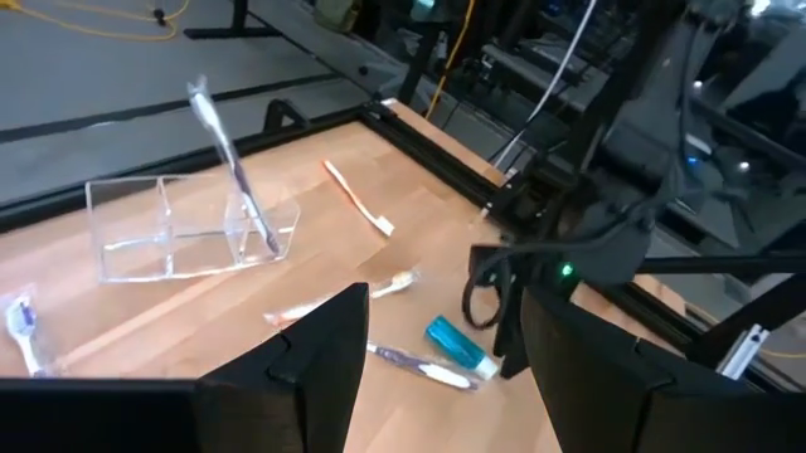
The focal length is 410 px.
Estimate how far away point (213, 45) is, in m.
2.62
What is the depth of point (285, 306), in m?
0.45
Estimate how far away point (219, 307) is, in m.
0.41
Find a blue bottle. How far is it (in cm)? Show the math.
Pixel: (457, 346)
Endpoints: (429, 324), (492, 375)
Apparent size = sqrt((492 - 429)**2 + (375 - 324)**2) = 81 px
Real size ~ 9.5 cm
Depth = focal length * real size / apparent size = 410 * 9.5 / 81 = 48.1 cm
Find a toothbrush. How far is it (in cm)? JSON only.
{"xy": [20, 316], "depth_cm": 33.7}
